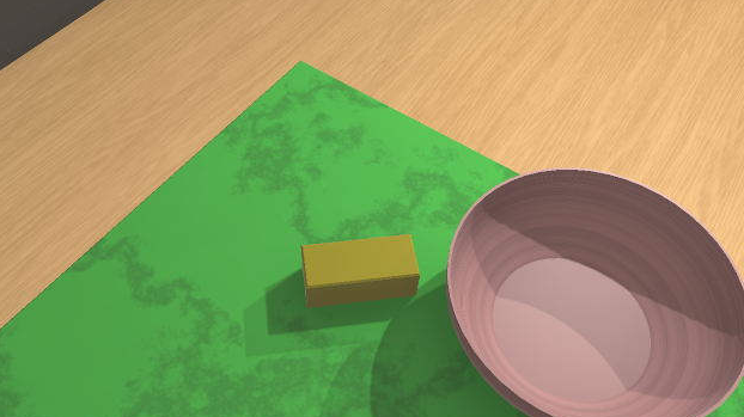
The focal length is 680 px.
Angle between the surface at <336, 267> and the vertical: 90 deg
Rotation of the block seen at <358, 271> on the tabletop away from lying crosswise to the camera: 9 deg
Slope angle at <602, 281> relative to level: 0 deg
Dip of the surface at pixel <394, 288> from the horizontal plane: 90 deg
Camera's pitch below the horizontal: 54 deg
